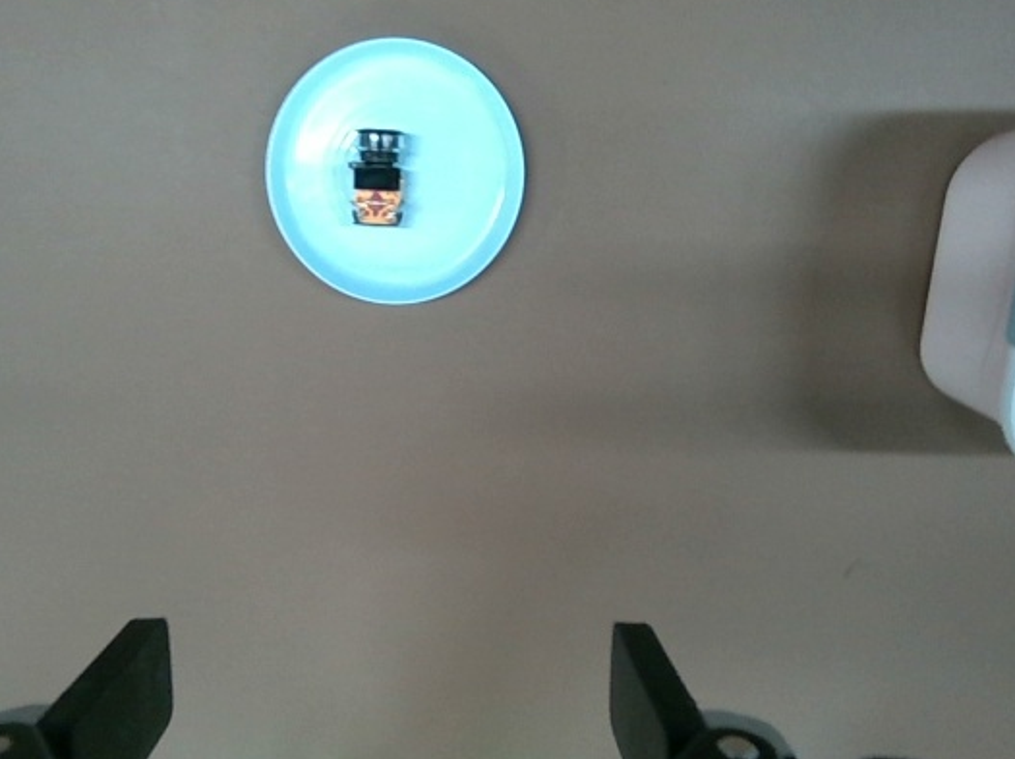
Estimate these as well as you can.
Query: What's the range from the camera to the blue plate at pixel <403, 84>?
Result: 53 cm
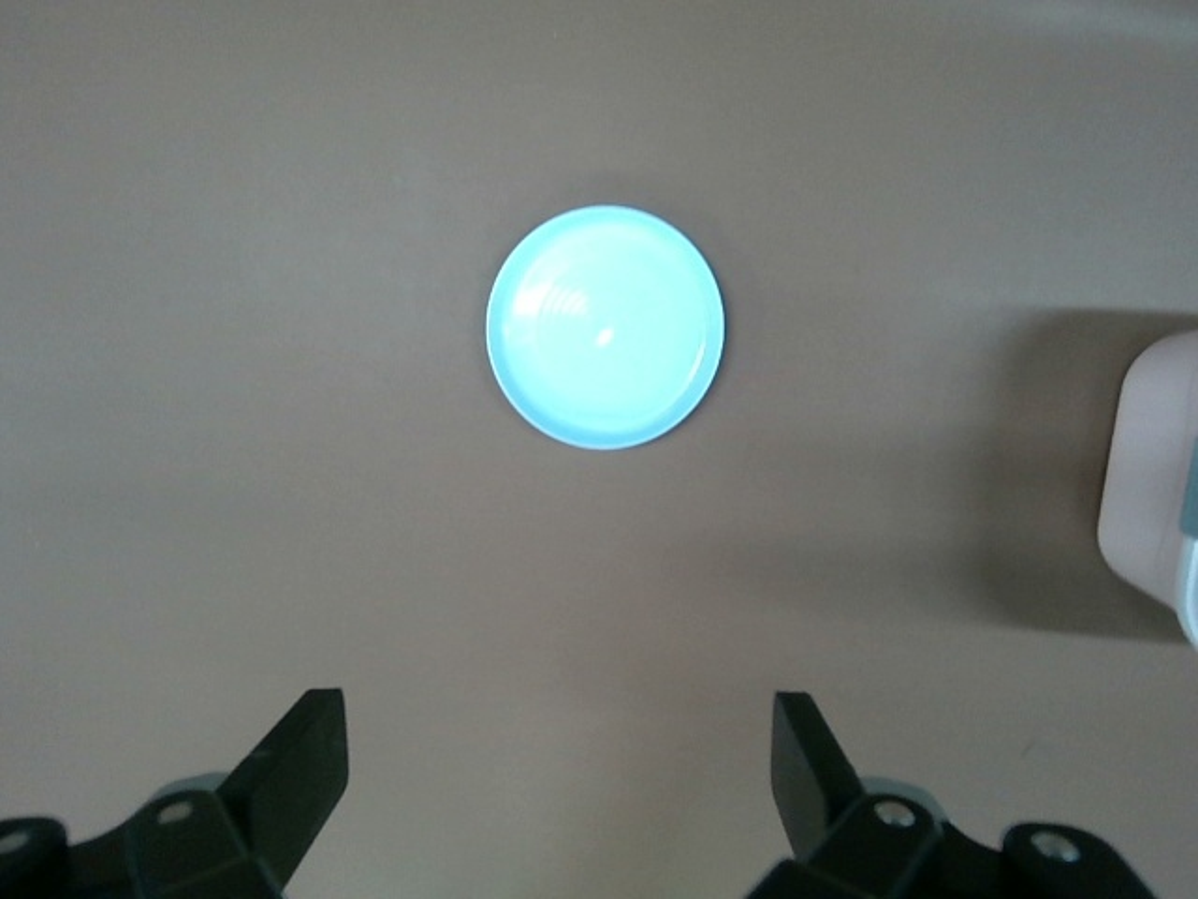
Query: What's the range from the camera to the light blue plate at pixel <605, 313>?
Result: 57 cm
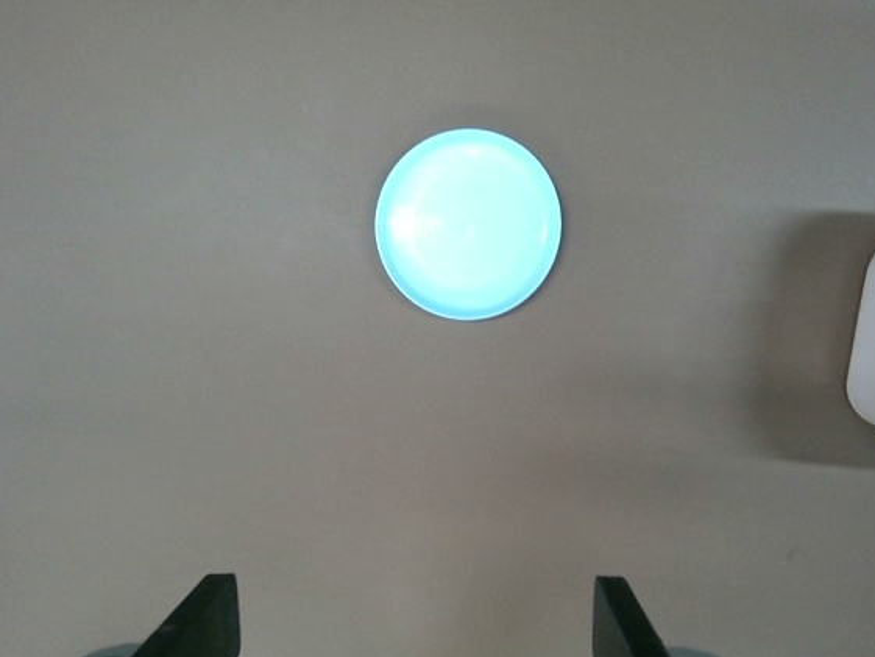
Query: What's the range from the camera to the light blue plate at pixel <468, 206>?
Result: 61 cm
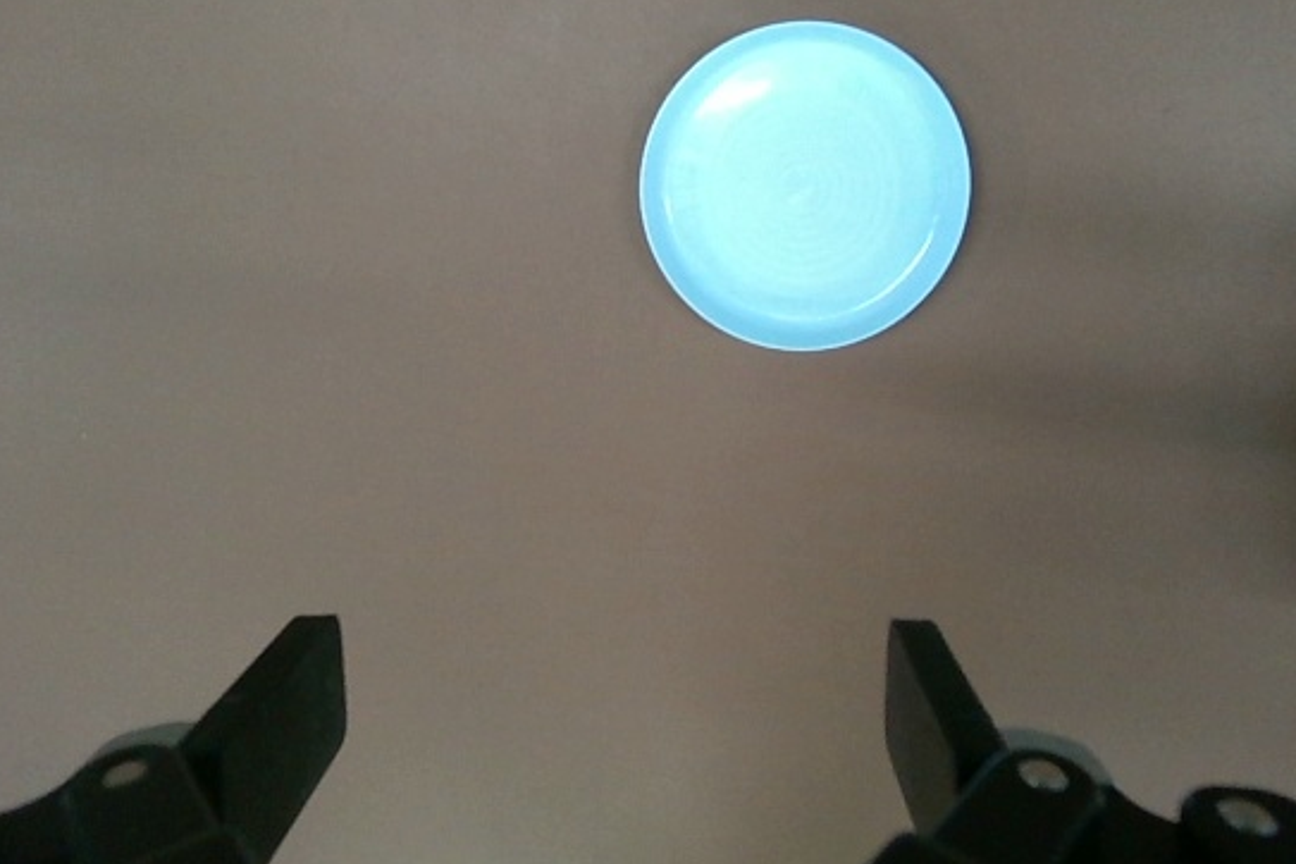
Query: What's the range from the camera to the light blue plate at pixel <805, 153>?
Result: 53 cm
